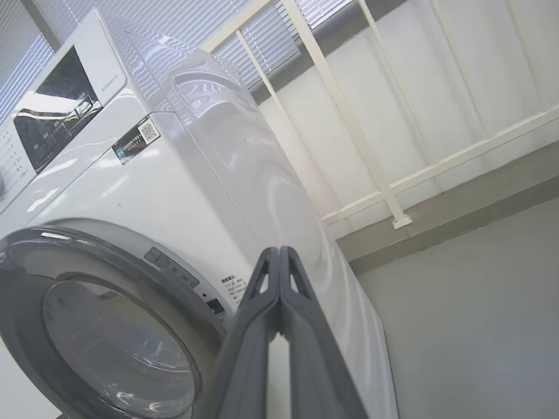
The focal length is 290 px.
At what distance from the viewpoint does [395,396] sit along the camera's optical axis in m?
0.626

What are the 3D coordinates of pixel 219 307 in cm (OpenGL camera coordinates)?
(-6.8, -11.2, -32.5)

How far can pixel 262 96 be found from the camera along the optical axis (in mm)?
1014

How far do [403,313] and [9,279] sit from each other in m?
0.879

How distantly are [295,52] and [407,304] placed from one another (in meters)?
0.853

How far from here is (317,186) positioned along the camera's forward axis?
111.7 cm

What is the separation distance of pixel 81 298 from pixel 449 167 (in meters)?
1.085

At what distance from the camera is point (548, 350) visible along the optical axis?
0.527m

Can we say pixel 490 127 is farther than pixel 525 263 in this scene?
Yes

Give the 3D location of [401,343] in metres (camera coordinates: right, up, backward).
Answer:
(0.312, -0.343, -0.740)

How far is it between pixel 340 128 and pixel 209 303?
869 mm

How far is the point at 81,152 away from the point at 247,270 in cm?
24.0

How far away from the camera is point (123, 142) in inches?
11.86

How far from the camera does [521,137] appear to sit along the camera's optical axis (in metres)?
0.989

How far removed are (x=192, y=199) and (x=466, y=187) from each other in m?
1.104

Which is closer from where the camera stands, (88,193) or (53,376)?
(88,193)

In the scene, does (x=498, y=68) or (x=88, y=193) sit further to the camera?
(x=498, y=68)

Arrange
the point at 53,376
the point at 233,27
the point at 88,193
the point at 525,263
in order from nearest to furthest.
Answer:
the point at 88,193, the point at 53,376, the point at 525,263, the point at 233,27

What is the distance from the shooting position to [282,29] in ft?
2.956

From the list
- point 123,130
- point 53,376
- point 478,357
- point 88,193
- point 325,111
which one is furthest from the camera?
point 325,111

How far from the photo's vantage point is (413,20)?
86.7 centimetres

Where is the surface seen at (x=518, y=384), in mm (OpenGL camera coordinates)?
(430, -315, -509)

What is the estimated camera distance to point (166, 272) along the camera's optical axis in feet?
1.035
